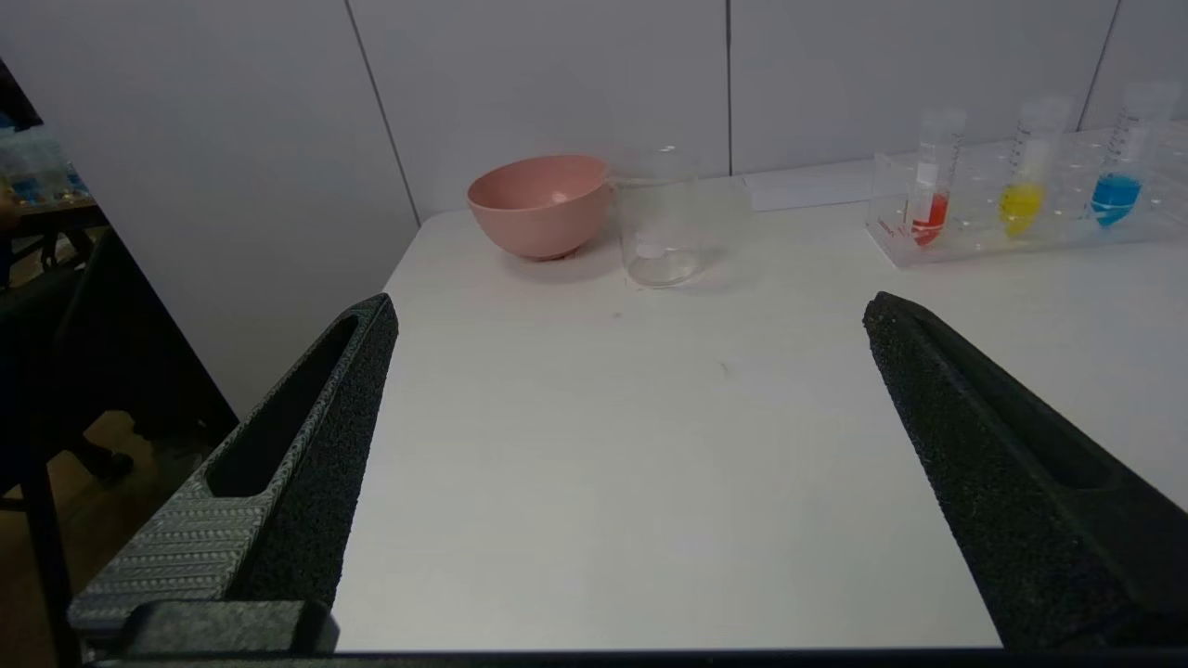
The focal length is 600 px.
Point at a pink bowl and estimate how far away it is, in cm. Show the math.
Pixel: (546, 219)
Endpoints: (475, 216), (609, 200)
Span in pixels = √((609 − 475)² + (216 − 200)²) = 135 px
Actual span ≈ 12.9 cm
Depth = focal length × actual span / span in pixels = 600 × 12.9 / 135 = 57.3 cm
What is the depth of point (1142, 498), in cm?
7.0
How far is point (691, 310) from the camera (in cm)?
49.3
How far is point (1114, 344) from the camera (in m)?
0.391
